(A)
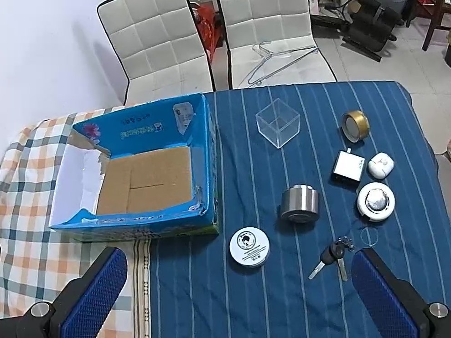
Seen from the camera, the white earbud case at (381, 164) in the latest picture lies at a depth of 49.2 centimetres.
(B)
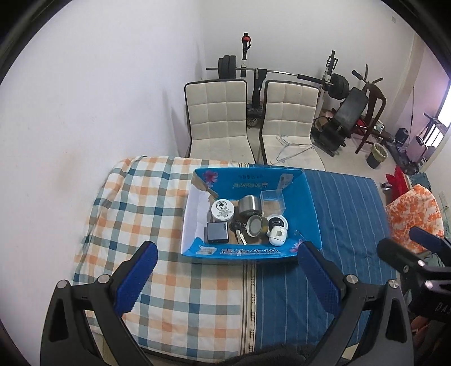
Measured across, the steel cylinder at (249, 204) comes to 6.5 centimetres.
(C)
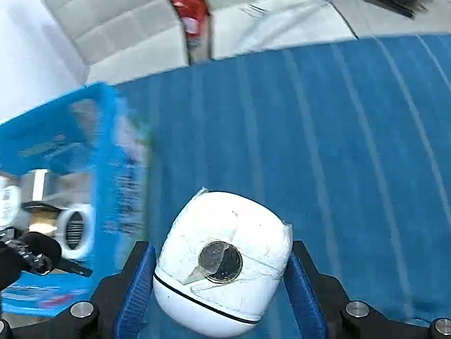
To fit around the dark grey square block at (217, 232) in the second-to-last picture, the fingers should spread 5.6 centimetres.
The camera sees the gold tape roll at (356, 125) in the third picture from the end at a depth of 50.8 centimetres.
